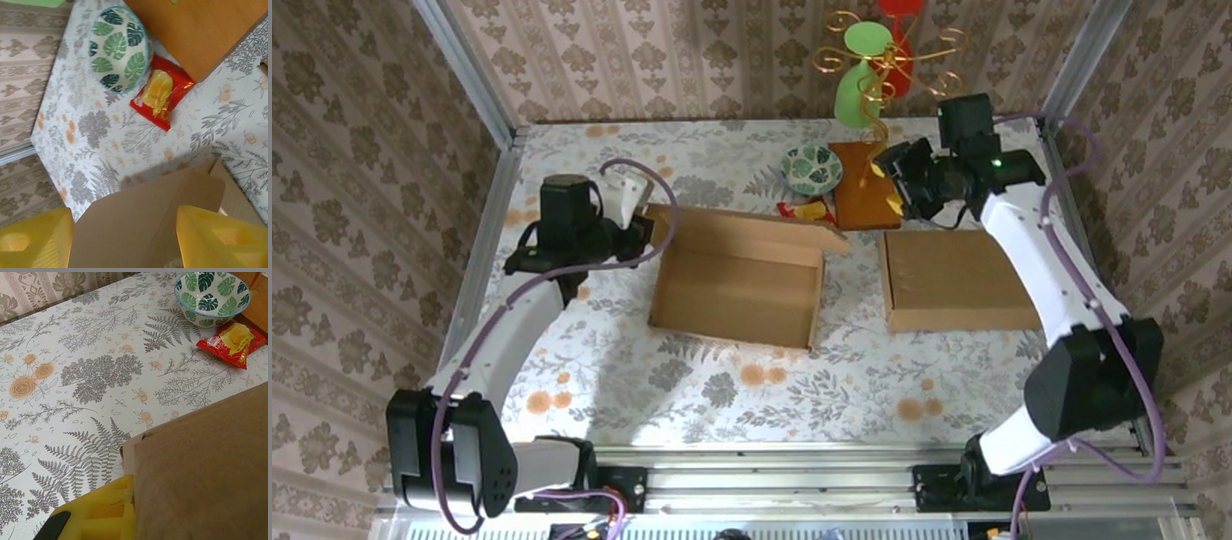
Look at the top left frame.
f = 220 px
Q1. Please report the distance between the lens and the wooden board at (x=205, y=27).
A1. The depth is 263 mm.

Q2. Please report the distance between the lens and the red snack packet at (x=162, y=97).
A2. The depth is 326 mm.

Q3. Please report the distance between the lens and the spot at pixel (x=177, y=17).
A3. The depth is 281 mm.

